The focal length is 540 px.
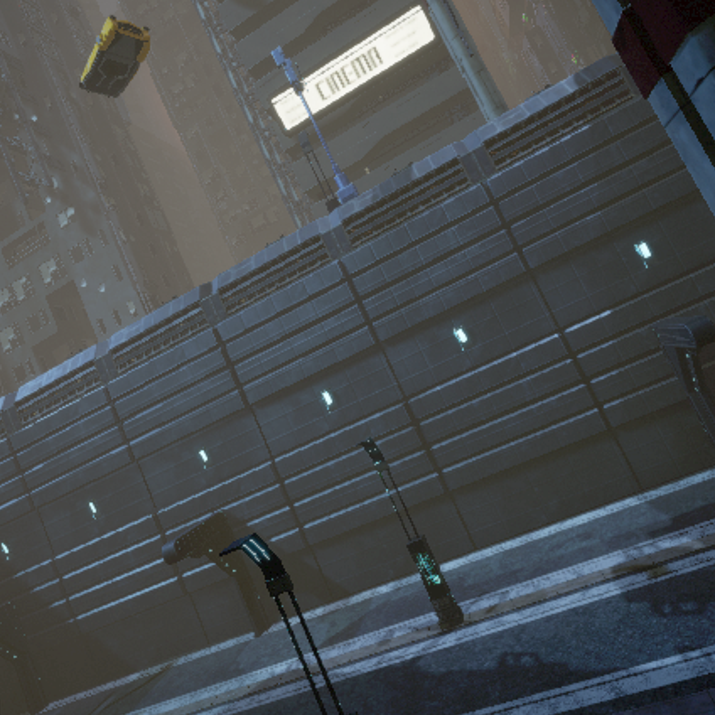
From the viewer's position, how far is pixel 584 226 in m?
18.4

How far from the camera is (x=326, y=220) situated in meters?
21.9

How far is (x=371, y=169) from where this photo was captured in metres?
33.2

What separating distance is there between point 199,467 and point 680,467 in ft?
58.7

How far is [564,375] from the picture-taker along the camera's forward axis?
18.9 metres

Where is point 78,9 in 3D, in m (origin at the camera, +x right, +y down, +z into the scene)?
(-29.52, -36.86, 54.18)

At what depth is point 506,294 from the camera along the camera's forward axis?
63.6ft

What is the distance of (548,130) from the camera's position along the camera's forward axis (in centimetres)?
1894

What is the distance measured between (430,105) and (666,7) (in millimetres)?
26517

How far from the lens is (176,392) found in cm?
2276

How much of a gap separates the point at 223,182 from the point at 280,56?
45.7 metres

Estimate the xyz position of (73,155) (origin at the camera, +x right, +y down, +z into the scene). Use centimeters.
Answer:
(-2201, -1565, 4027)

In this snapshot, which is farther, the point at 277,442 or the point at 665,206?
the point at 277,442

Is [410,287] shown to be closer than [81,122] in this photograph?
Yes

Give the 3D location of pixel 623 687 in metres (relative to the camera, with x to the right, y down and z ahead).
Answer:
(4.87, 6.03, 10.44)

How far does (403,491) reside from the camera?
20.5m

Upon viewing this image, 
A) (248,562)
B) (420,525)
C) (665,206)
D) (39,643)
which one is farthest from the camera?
(39,643)

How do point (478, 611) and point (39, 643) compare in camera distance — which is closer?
point (478, 611)

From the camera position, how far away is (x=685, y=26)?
635 centimetres

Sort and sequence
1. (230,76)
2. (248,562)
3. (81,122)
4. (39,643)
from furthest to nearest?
(81,122) → (230,76) → (39,643) → (248,562)

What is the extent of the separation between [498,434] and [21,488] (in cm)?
2163

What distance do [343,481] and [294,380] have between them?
4.37 m

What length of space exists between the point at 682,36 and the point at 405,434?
15.6m
